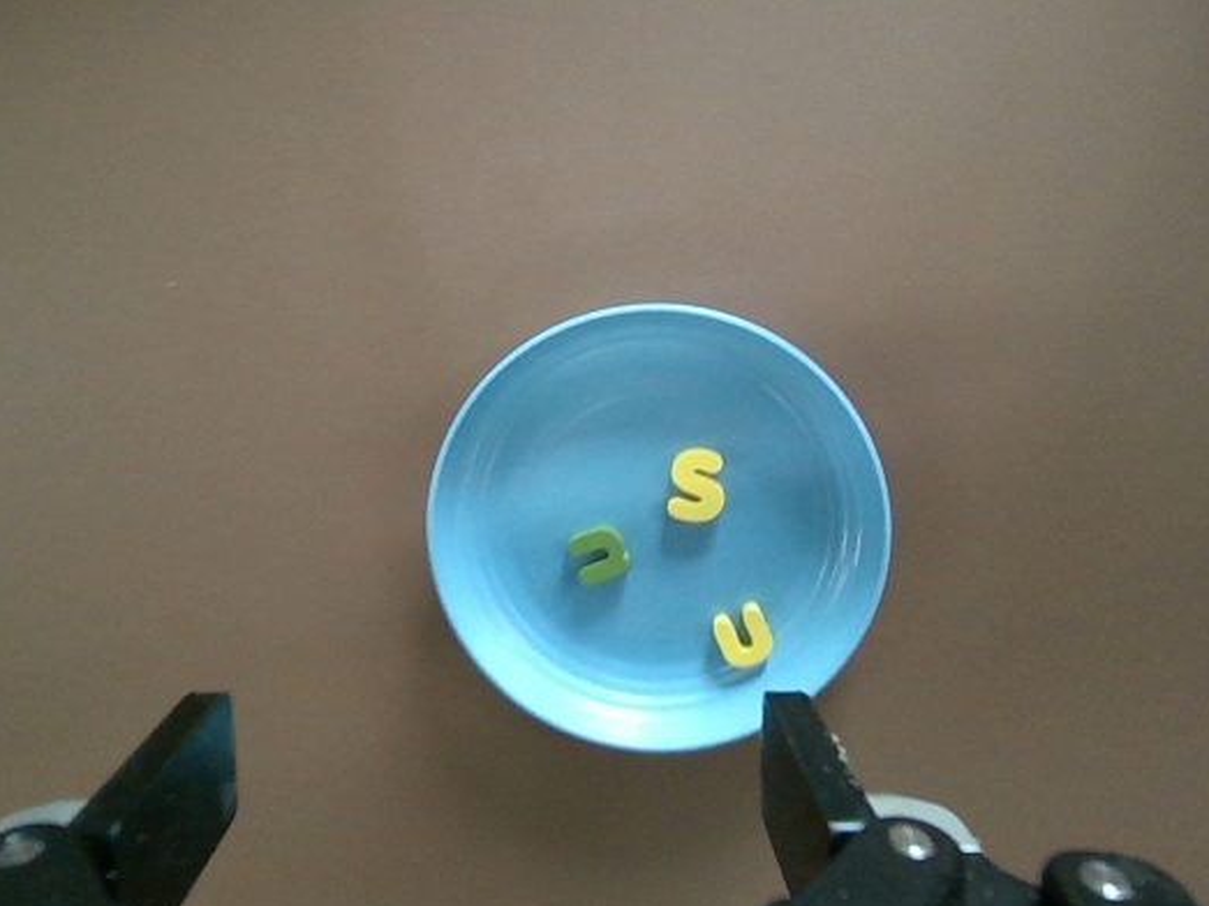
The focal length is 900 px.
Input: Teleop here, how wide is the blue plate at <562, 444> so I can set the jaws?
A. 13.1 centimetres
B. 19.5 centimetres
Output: B.
